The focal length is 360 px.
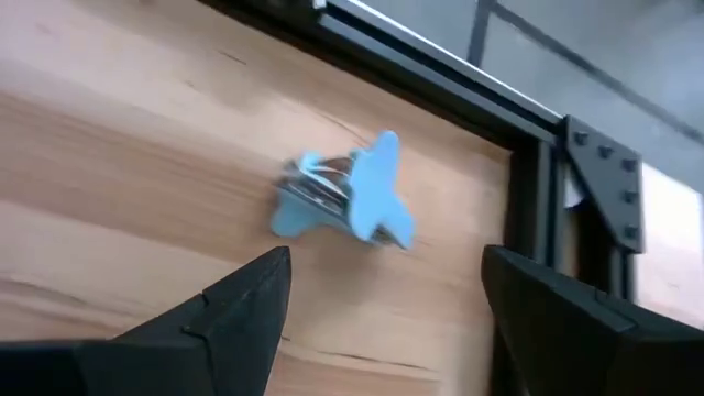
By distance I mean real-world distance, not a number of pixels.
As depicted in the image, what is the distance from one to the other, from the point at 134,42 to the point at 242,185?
0.065 metres

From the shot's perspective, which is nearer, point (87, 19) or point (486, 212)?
point (87, 19)

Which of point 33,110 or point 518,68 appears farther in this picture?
point 518,68

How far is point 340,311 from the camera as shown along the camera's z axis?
142 mm

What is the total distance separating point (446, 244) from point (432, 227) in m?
0.011

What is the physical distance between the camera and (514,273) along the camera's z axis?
89 millimetres

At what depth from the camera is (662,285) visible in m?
0.224

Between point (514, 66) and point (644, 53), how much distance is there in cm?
112.4

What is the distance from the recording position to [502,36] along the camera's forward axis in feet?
5.133

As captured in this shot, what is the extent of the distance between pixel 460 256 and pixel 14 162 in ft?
0.560

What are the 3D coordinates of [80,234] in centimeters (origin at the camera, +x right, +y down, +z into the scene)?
(-8.9, 1.2, 11.3)

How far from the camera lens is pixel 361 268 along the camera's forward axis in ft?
0.490

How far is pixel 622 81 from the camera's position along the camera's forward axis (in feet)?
6.190

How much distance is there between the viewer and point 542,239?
167 millimetres

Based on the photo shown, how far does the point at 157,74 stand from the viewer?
0.433ft

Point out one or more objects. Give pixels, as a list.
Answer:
- blue staple remover (347, 204)

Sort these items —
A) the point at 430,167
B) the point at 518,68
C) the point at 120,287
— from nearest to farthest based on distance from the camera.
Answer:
the point at 120,287
the point at 430,167
the point at 518,68

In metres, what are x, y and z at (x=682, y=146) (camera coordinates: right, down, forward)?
(1.816, -0.288, 2.001)
